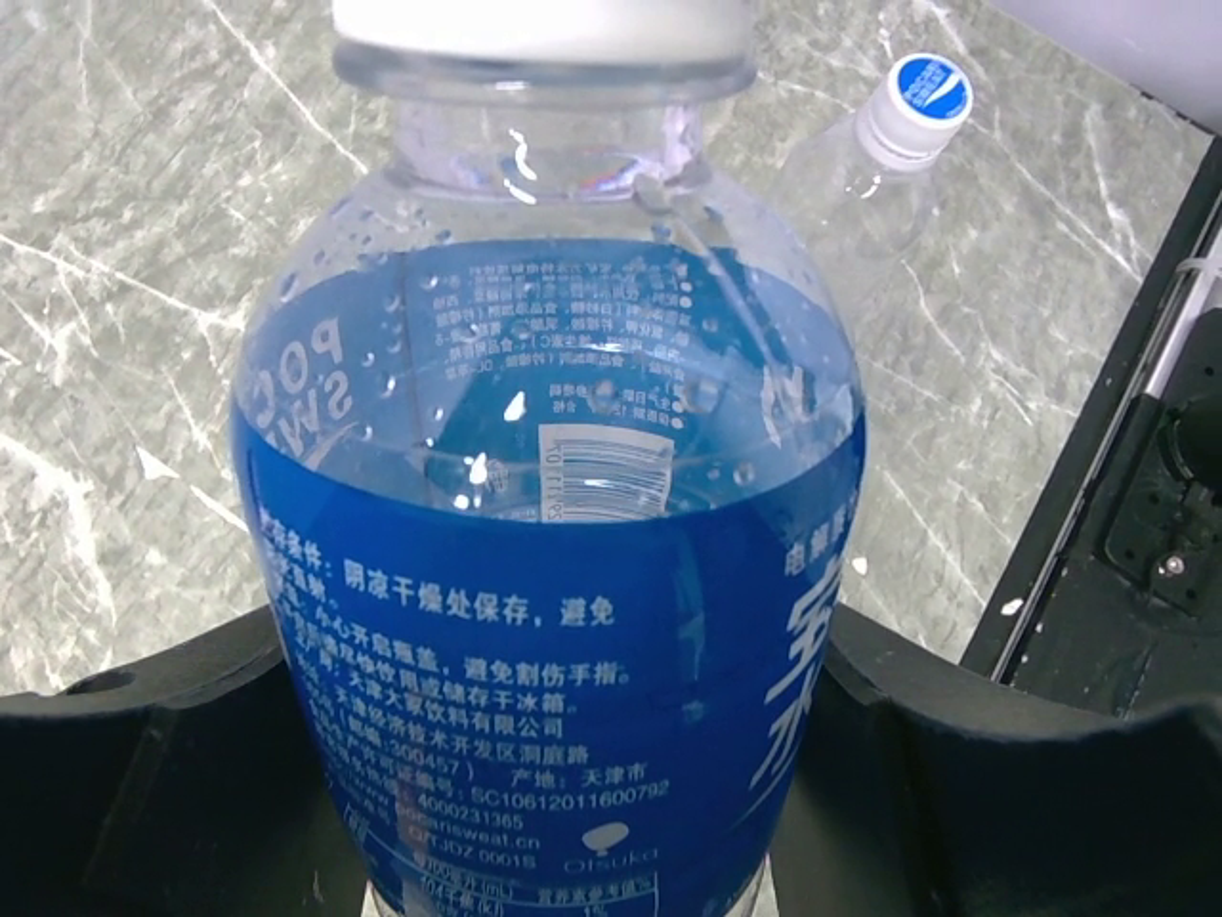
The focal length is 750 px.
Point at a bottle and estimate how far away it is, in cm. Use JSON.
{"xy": [854, 190], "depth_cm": 27.9}
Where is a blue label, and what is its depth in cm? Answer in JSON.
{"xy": [936, 86], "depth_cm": 24.2}
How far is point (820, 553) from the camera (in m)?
0.064
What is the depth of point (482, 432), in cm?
5.6
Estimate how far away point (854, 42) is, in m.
0.523
